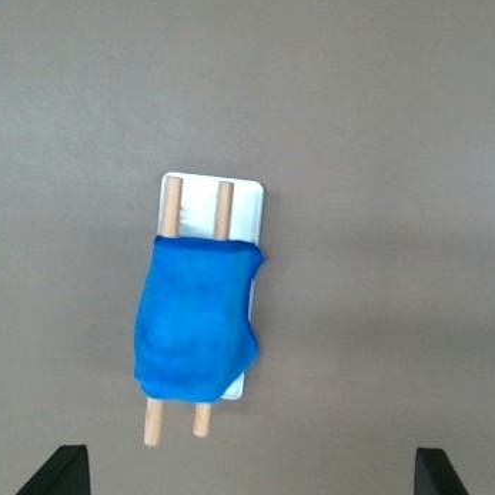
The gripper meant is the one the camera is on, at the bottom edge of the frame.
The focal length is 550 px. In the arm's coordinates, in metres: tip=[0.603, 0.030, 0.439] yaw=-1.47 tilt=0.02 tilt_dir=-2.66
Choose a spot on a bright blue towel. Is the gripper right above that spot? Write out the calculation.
Bright blue towel: pixel (194, 344)
Where the gripper would land: (274, 285)
Offset right in the picture ~ -0.071 m
Offset up in the picture ~ -0.036 m
Picture right, in the arm's axes = (cos(yaw), sin(yaw)) = (cos(-1.47), sin(-1.47)) = (0.101, -0.995)
Picture up, in the arm's axes = (-sin(yaw), cos(yaw)) = (0.995, 0.101)
Move = offset right * picture right + offset up * picture up = -0.071 * (0.101, -0.995) + (-0.036) * (0.995, 0.101) = (-0.043, 0.067) m
Target = tip + move = (0.603, 0.030) + (-0.043, 0.067) = (0.560, 0.097) m
Length of the move = sqrt((-0.043)**2 + 0.067**2) = 0.080 m
Lined up (within 0.02 m)? 0.080 >= 0.02, so no
